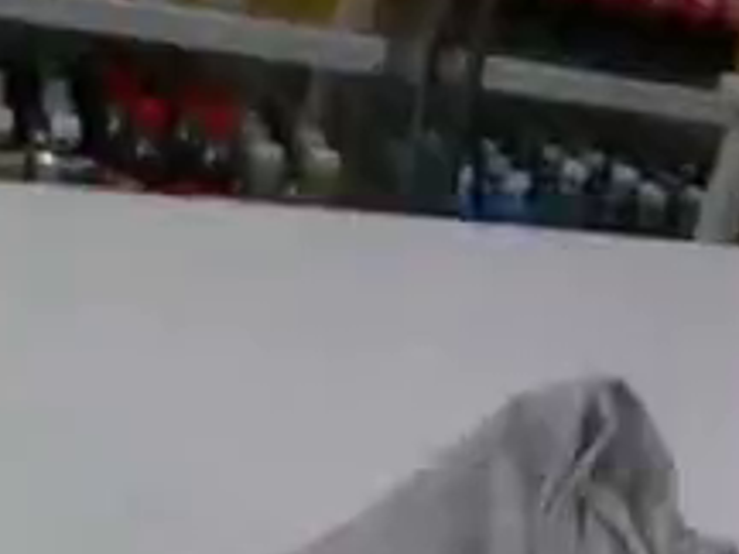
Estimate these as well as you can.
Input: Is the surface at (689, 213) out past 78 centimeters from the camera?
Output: Yes
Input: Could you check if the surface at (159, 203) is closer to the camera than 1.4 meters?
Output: Yes
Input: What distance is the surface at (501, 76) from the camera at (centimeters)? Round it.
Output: I'd say 139 centimeters.
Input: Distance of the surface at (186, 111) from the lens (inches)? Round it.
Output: The camera is 54 inches from the surface at (186, 111).
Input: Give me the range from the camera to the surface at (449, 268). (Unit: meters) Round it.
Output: Around 0.57 meters.
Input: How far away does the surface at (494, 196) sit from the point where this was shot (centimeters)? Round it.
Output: The surface at (494, 196) sits about 148 centimeters away.
